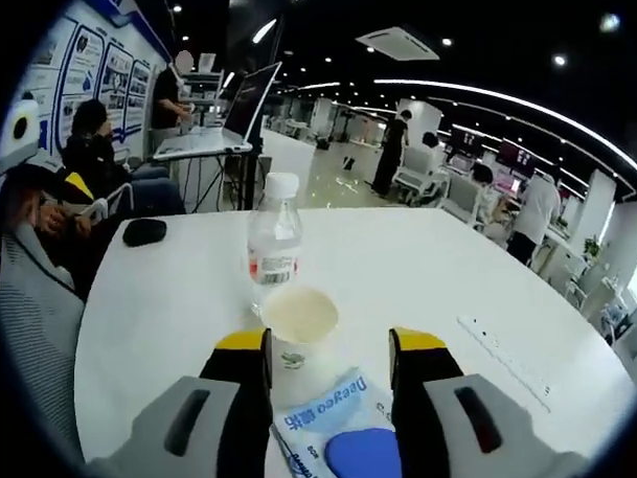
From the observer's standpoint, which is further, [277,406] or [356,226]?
[356,226]

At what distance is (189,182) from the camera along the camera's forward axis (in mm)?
1385

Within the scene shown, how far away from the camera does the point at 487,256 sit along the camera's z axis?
574 millimetres

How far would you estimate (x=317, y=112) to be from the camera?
205.91 inches

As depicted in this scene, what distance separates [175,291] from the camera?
266 millimetres

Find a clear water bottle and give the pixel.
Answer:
(275, 244)

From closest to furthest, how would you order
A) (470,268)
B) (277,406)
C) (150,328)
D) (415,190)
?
(277,406) < (150,328) < (470,268) < (415,190)

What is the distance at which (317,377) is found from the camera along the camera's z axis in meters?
0.21

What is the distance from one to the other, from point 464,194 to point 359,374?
2.17m

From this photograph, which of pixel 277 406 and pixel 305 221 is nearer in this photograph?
pixel 277 406

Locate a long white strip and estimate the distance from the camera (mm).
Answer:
[502, 349], 246 mm

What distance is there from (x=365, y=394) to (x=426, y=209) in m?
0.85

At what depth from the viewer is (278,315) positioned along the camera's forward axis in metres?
0.19

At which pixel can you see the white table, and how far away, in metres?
(430, 271), 0.439 metres

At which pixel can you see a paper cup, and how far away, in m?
(298, 318), 0.191 m

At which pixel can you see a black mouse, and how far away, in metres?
(145, 232), 0.328 metres

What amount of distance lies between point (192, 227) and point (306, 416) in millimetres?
409

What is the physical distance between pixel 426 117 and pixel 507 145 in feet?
11.12

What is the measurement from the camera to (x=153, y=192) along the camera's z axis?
1.06 metres

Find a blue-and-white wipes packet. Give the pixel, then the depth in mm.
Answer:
[327,412], 164 mm

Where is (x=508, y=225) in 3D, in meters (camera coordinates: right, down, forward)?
(2.260, -0.151, 1.912)

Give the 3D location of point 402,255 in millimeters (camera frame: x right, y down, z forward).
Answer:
(191, 39, 480)

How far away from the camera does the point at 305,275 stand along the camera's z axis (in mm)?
364
